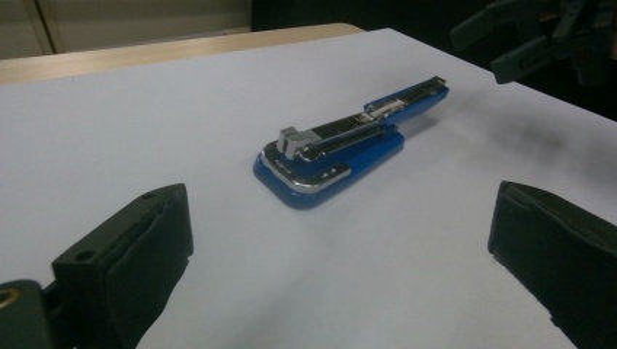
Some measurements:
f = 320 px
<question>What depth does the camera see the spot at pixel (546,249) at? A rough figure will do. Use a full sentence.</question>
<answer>From where the picture was taken, the spot at pixel (546,249) is about 7 cm away.</answer>
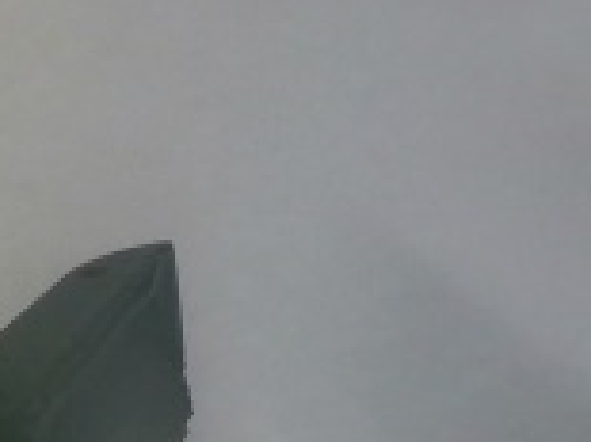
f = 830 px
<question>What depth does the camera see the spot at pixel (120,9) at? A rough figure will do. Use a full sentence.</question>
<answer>From where the picture was taken, the spot at pixel (120,9) is about 21 cm away.</answer>
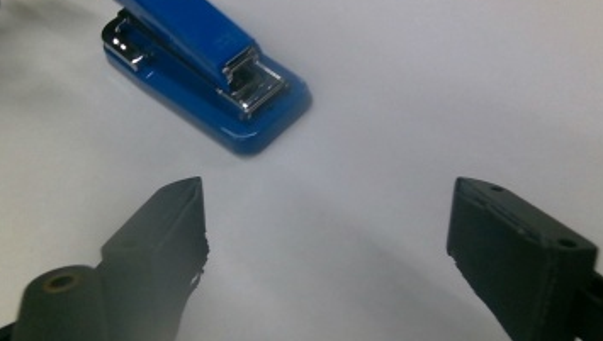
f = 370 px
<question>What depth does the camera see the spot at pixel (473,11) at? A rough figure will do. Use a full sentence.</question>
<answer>From where the picture was taken, the spot at pixel (473,11) is about 21 cm away.</answer>
